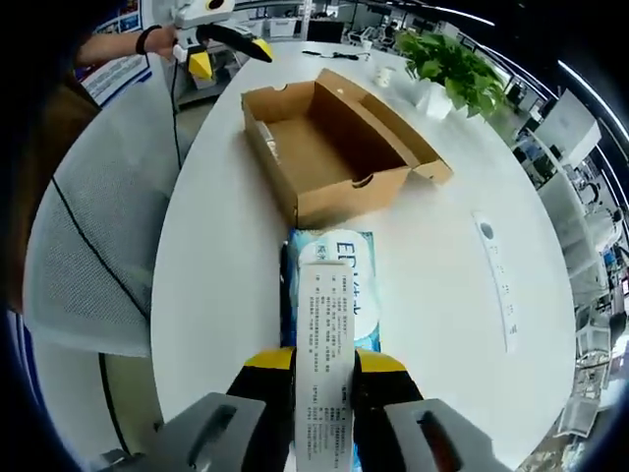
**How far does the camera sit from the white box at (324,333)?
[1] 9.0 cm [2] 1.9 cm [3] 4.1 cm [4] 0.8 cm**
[1] 9.0 cm

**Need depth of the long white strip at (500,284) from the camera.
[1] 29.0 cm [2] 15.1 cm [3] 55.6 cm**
[1] 29.0 cm

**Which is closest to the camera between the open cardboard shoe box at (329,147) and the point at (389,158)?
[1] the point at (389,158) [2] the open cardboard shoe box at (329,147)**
[1] the point at (389,158)

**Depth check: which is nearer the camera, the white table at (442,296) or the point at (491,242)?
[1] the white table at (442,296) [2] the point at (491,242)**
[1] the white table at (442,296)

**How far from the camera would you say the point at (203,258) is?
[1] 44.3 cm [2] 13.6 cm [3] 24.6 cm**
[3] 24.6 cm

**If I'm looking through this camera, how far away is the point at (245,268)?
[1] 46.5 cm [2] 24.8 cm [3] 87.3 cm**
[2] 24.8 cm

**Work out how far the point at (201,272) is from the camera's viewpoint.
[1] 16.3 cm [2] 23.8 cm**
[2] 23.8 cm

